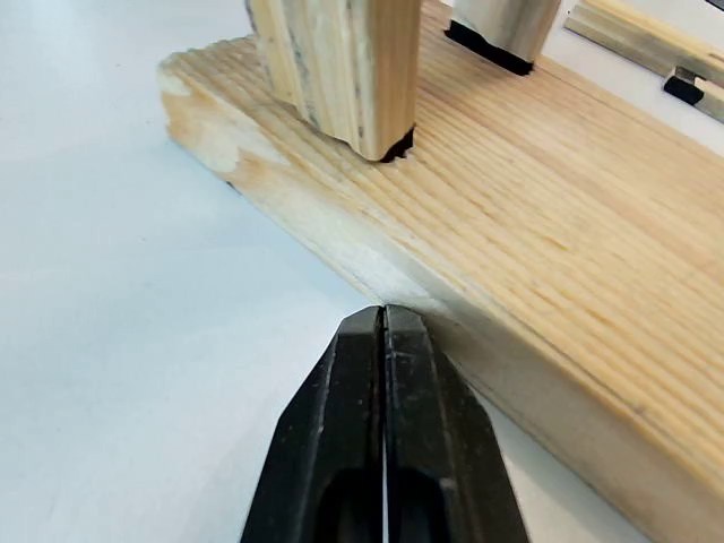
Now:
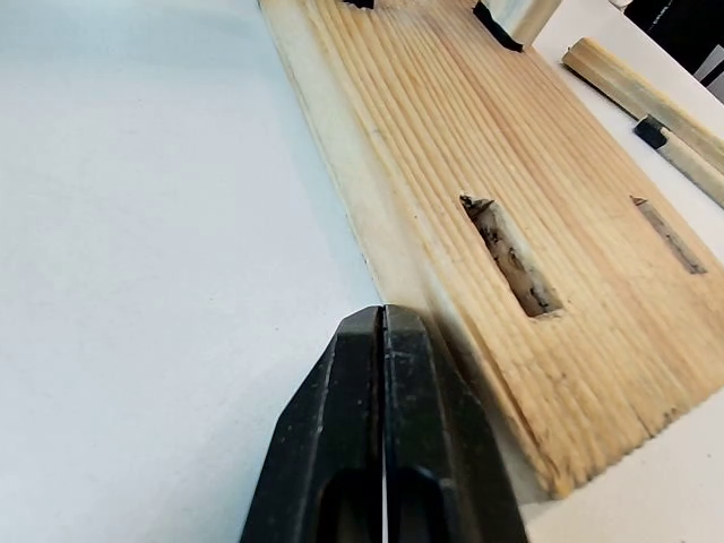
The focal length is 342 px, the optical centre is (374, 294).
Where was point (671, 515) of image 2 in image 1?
out of view
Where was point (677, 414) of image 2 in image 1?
out of view
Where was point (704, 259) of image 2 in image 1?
out of view
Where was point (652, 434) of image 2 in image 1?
out of view
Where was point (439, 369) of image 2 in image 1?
on the gripper
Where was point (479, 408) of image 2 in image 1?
on the gripper
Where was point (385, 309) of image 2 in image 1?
on the gripper
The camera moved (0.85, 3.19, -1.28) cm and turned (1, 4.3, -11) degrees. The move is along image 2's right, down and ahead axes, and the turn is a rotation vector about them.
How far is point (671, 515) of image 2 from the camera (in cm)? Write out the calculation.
Match in image 1: out of view, so can't triangulate
Depth by eye ≈ 10.7 cm
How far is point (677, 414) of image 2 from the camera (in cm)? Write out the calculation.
Match in image 1: out of view, so can't triangulate
Depth by eye ≈ 8.1 cm
